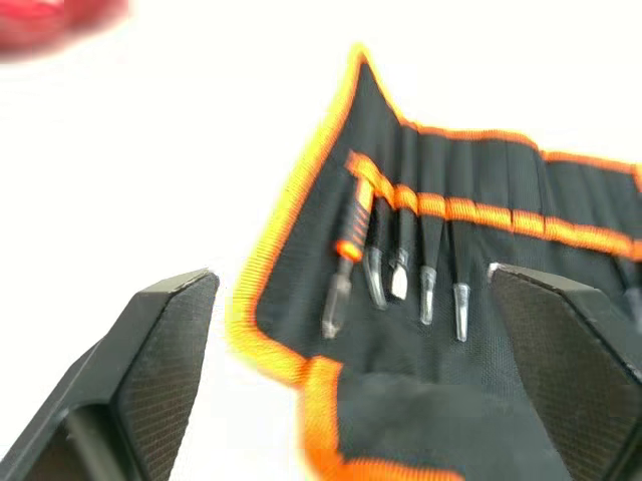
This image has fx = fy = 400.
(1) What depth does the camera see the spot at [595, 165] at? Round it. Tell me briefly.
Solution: Approximately 22 cm.
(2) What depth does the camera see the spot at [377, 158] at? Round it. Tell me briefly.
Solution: Approximately 19 cm.
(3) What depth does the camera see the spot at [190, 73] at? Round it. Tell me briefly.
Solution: Approximately 25 cm.
